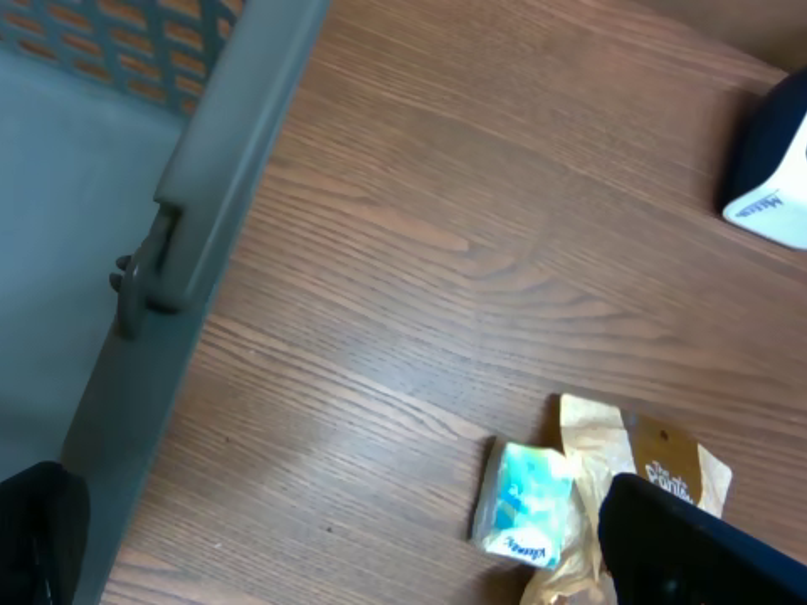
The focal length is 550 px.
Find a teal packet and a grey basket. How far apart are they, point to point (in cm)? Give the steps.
Teal packet: pixel (522, 513), depth ≈ 35.0 cm
Grey basket: pixel (5, 116), depth ≈ 34.8 cm
Gap across the image ≈ 41.9 cm
Depth gap = 35.0 − 34.8 = 0.2 cm
Total distance = √(gap across the image² + depth gap²) = √(41.9² + 0.2²) = 41.9 cm
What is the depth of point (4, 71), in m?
0.351
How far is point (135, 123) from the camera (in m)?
0.358
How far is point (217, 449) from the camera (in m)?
0.365
